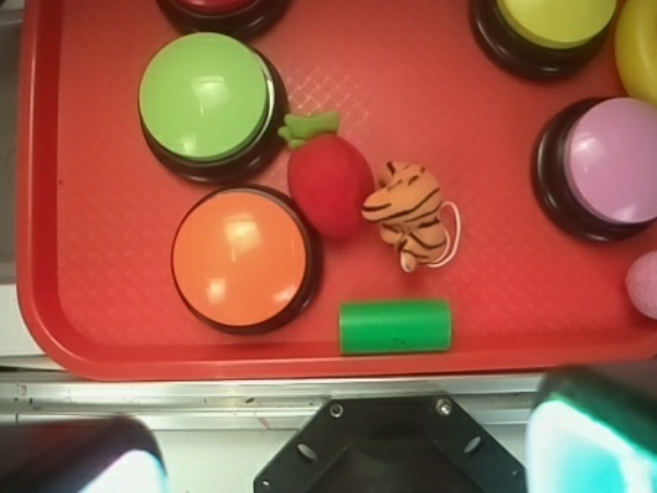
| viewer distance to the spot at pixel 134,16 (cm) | 32.3 |
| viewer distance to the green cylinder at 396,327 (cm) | 27.5 |
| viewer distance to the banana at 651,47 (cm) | 27.8 |
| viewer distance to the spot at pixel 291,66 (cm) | 31.4 |
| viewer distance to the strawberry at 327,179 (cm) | 26.6 |
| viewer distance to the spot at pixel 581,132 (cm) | 26.4 |
